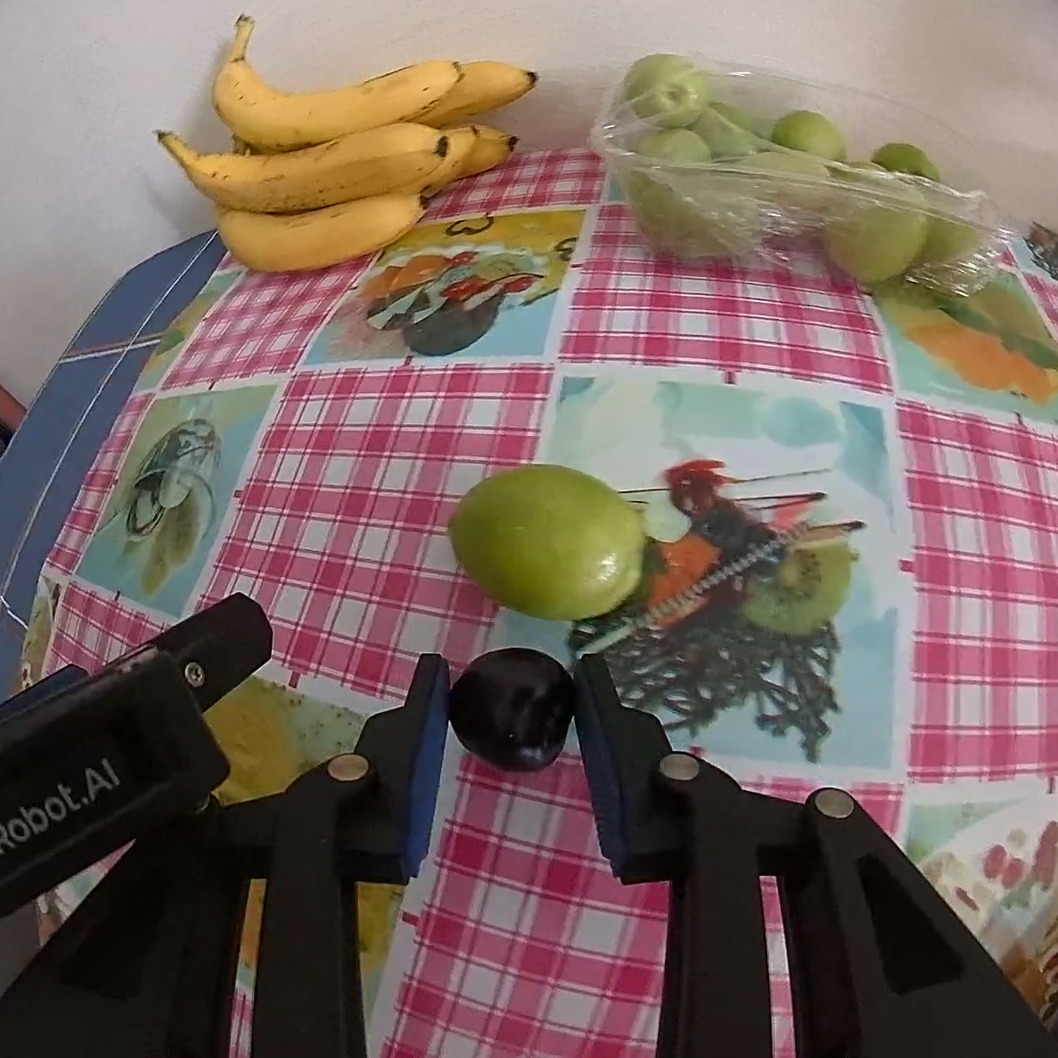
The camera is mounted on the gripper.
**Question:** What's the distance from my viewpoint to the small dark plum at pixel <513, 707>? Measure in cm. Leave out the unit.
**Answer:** 10.9

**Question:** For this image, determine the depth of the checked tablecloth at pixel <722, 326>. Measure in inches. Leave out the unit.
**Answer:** 6.6

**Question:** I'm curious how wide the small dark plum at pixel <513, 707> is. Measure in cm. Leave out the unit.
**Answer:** 2.8

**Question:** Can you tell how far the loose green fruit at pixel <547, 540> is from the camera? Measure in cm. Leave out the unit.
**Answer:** 12.0

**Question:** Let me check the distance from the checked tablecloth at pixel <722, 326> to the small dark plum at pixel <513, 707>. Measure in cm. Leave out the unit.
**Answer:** 15.0

